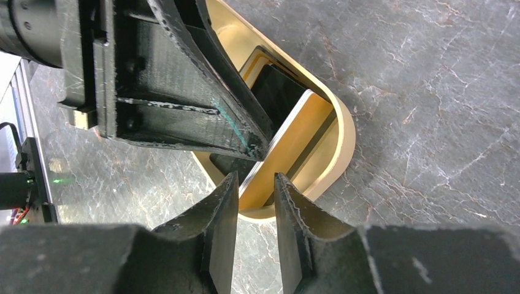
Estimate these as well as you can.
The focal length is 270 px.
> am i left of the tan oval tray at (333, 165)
yep
